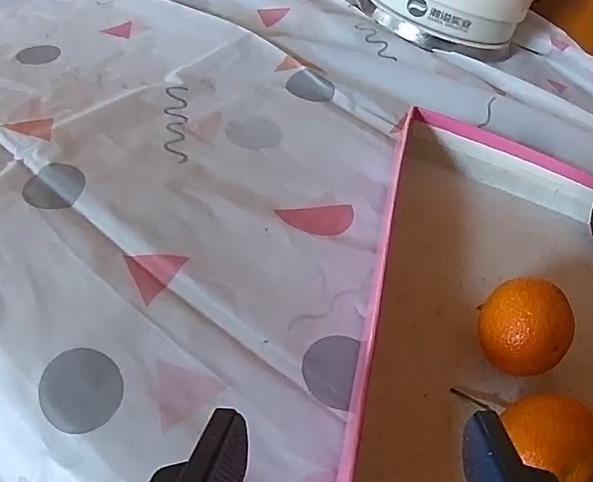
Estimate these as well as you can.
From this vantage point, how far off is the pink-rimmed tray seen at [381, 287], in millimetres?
I'd say 176 mm.
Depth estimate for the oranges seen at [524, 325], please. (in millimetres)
I'd say 174 mm.
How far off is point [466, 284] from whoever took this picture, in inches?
That's 8.9 in.
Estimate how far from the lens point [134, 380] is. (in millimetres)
Its depth is about 167 mm.
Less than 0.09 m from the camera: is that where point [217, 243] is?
Nope
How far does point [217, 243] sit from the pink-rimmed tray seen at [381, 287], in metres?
Approximately 0.076 m.
